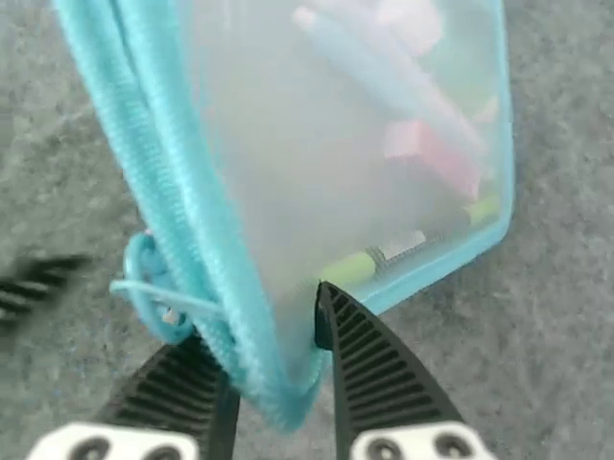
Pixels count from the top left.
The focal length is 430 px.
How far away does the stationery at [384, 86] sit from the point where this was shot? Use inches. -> around 7.8 inches
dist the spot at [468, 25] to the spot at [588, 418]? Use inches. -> around 8.8 inches
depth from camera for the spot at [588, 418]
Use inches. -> around 9.5 inches
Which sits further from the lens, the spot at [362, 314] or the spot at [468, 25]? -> the spot at [468, 25]
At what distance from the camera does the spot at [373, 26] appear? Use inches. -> around 7.8 inches
